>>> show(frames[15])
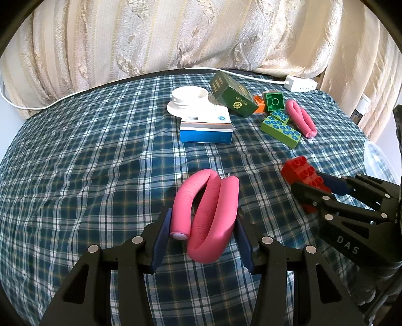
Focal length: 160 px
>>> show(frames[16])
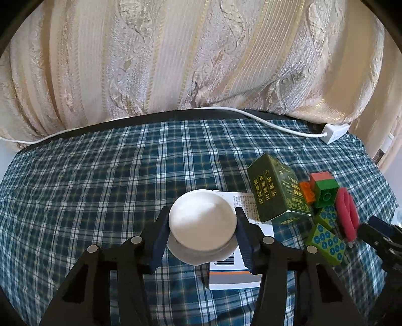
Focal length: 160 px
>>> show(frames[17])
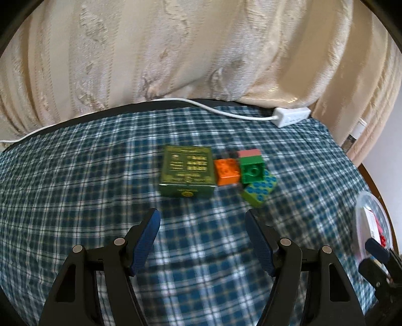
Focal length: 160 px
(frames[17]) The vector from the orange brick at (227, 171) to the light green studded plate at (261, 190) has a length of 54 millimeters.
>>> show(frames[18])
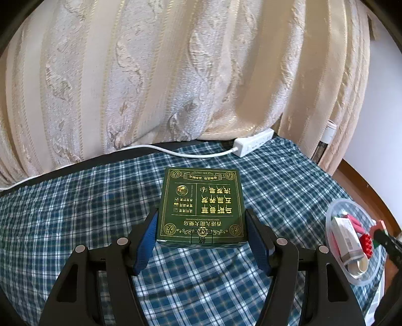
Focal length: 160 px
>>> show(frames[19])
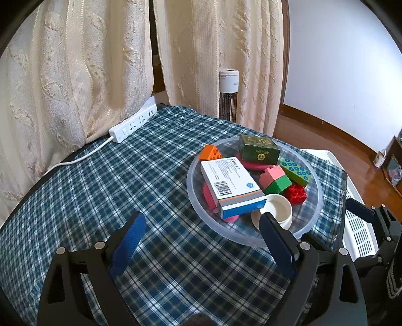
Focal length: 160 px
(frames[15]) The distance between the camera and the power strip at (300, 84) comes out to 344 millimeters.
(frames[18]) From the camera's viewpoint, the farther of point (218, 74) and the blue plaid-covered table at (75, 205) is point (218, 74).
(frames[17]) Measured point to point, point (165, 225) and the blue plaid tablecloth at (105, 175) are 119 millimeters apart.
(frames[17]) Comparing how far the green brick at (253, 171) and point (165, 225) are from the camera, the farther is the green brick at (253, 171).
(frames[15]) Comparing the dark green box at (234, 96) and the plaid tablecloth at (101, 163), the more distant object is the dark green box.
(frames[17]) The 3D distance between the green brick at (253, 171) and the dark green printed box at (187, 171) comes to 88 millimeters.
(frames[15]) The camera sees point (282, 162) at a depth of 176 millimeters.
